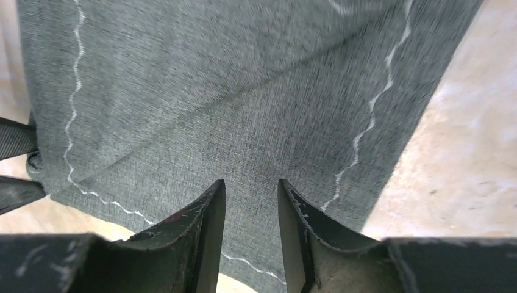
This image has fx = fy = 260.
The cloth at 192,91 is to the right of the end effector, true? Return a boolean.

False

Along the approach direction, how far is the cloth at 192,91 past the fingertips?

Approximately 4.8 centimetres

